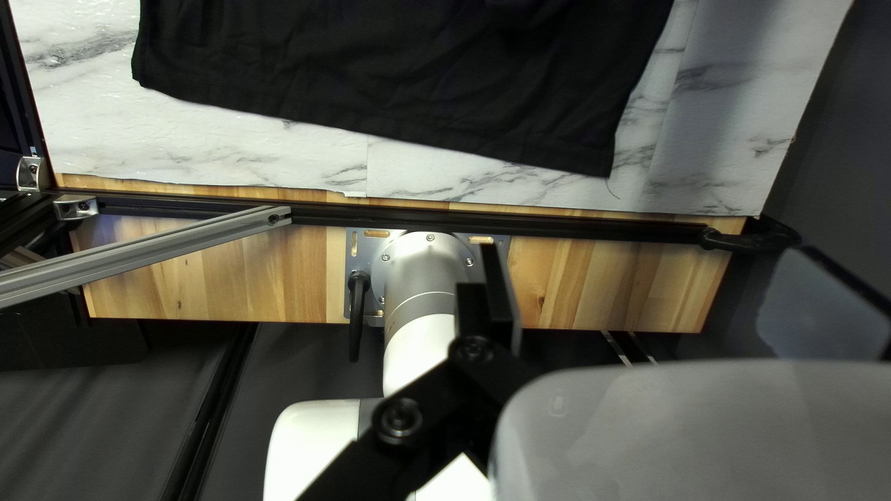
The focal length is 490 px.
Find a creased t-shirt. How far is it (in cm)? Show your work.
Location: (496, 79)
Endpoints: (151, 88), (632, 88)
Size in pixels = 632 - 151 = 481 px
True size ≈ 46.1 cm
Distance from the camera = focal length × true size / size in pixels = 490 × 46.1 / 481 = 47.0 cm
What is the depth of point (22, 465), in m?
0.75
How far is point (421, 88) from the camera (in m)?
0.47
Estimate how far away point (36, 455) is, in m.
0.77
